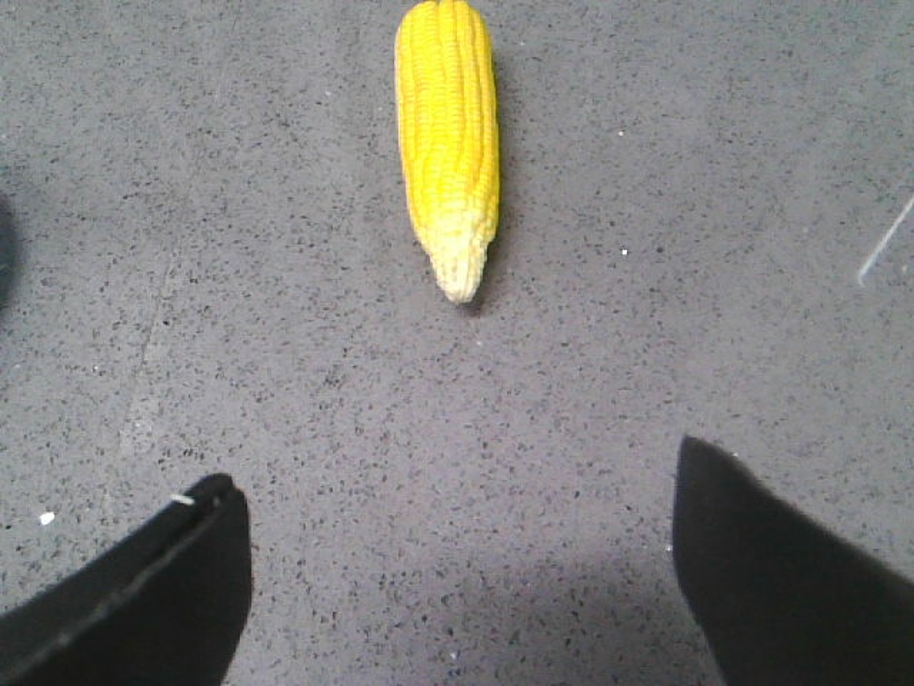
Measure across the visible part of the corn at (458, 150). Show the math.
True span ≈ 4.5 cm
Edge pixels: (401, 154), (498, 148)
Apparent span = sqrt((498 - 401)^2 + (154 - 148)^2) = 97 px
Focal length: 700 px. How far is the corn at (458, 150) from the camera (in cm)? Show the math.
Distance from the camera = focal length * true span / apparent span = 700 * 4.5 / 97 = 32.5 cm
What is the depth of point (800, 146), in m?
0.379
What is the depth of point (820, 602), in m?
0.076
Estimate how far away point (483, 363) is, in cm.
31.0
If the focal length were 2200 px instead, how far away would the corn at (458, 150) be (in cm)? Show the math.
Distance from the camera = focal length * true span / apparent span = 2200 * 4.5 / 97 = 102.1 cm
